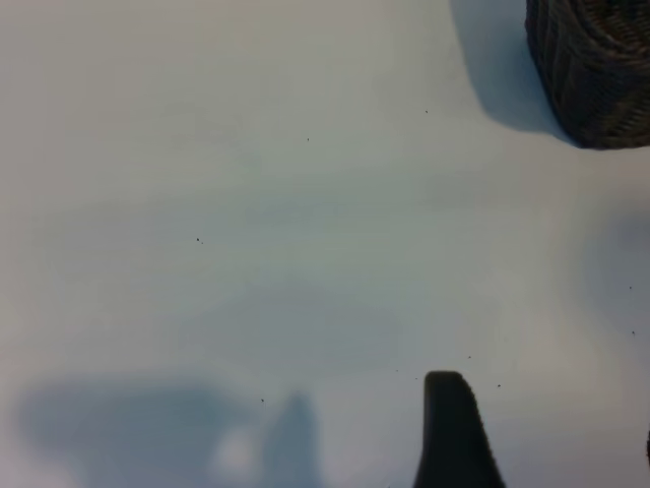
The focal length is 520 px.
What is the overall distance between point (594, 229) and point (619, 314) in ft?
0.14

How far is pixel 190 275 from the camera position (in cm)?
24.4

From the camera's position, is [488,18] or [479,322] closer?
[479,322]

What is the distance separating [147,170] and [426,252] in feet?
0.48

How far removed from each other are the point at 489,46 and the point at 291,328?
204 mm

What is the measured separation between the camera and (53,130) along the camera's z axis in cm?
27.6

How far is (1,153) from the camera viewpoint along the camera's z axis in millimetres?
270

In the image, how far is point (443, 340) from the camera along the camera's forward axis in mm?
235

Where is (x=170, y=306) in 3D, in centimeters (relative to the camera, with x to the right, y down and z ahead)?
(-7.3, 3.4, 23.8)

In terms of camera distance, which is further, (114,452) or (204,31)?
(204,31)

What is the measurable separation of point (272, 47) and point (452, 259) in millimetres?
160

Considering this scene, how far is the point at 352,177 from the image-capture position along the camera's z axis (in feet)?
0.88

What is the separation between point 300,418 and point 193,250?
0.300 ft

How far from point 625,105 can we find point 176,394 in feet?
0.79

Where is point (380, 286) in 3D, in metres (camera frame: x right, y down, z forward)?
(0.023, 0.026, 0.245)

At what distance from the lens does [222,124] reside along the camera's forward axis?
0.920 feet

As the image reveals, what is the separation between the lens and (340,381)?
0.742 feet

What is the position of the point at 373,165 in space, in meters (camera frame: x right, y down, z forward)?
(0.022, -0.034, 0.273)

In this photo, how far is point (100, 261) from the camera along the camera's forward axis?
24.6 centimetres

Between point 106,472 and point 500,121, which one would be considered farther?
point 500,121

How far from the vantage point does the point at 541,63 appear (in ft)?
0.93
